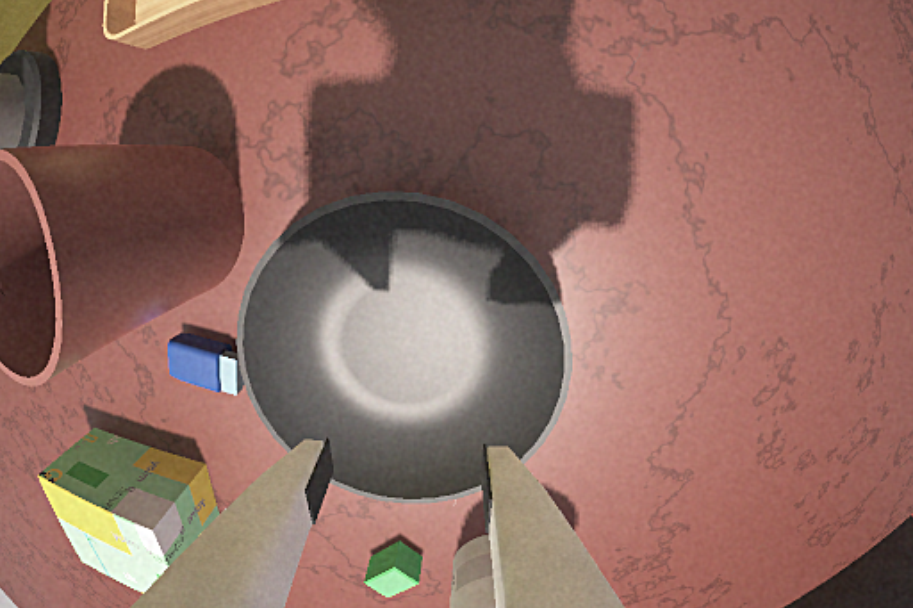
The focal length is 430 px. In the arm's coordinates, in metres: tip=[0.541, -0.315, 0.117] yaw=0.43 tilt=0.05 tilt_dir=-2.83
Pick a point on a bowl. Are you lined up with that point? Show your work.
Bowl: at (403, 345)
Where the gripper would land: (431, 342)
Error right in the image ≈ -0.012 m
Error up in the image ≈ -0.001 m
Image right, in the arm's axes = (cos(yaw), sin(yaw)) = (cos(0.43), sin(0.43)) = (0.909, 0.417)
Image up, in the arm's axes = (-sin(yaw), cos(yaw)) = (-0.417, 0.909)
Move = error right · image right + error up · image up = -0.012 · (0.909, 0.417) + (-0.001) · (-0.417, 0.909) = (-0.010, -0.006) m
Goal = tip + move = (0.541, -0.315) + (-0.010, -0.006) = (0.531, -0.321) m
Distance to move = √((-0.010)² + (-0.006)²) = 0.012 m
Lined up (within 0.02 m)? 0.012 < 0.02, so yes
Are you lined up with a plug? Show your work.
Plug: at (204, 362)
Where the gripper would land: (431, 342)
Error right in the image ≈ -0.107 m
Error up in the image ≈ -0.011 m
Image right, in the arm's axes = (cos(yaw), sin(yaw)) = (cos(0.43), sin(0.43)) = (0.909, 0.417)
Image up, in the arm's axes = (-sin(yaw), cos(yaw)) = (-0.417, 0.909)
Move = error right · image right + error up · image up = -0.107 · (0.909, 0.417) + (-0.011) · (-0.417, 0.909) = (-0.093, -0.055) m
Goal = tip + move = (0.541, -0.315) + (-0.093, -0.055) = (0.448, -0.370) m
Distance to move = √((-0.093)² + (-0.055)²) = 0.108 m
Lined up (within 0.02 m)? 0.108 ≥ 0.02, so no
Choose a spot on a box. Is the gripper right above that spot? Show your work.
Box: at (129, 505)
Where the gripper would land: (431, 342)
Error right in the image ≈ -0.162 m
Error up in the image ≈ -0.087 m
Image right, in the arm's axes = (cos(yaw), sin(yaw)) = (cos(0.43), sin(0.43)) = (0.909, 0.417)
Image up, in the arm's axes = (-sin(yaw), cos(yaw)) = (-0.417, 0.909)
Move = error right · image right + error up · image up = -0.162 · (0.909, 0.417) + (-0.087) · (-0.417, 0.909) = (-0.111, -0.147) m
Goal = tip + move = (0.541, -0.315) + (-0.111, -0.147) = (0.430, -0.462) m
Distance to move = √((-0.111)² + (-0.147)²) = 0.184 m
Lined up (within 0.02 m)? 0.184 ≥ 0.02, so no
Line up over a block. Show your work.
Block: at (393, 569)
Where the gripper would land: (431, 342)
Error right in the image ≈ -0.019 m
Error up in the image ≈ -0.131 m
Image right, in the arm's axes = (cos(yaw), sin(yaw)) = (cos(0.43), sin(0.43)) = (0.909, 0.417)
Image up, in the arm's axes = (-sin(yaw), cos(yaw)) = (-0.417, 0.909)
Move = error right · image right + error up · image up = -0.019 · (0.909, 0.417) + (-0.131) · (-0.417, 0.909) = (0.037, -0.127) m
Goal = tip + move = (0.541, -0.315) + (0.037, -0.127) = (0.578, -0.442) m
Distance to move = √(0.037² + (-0.127)²) = 0.132 m
Lined up before the move (within 0.02 m)? 0.132 ≥ 0.02, so no
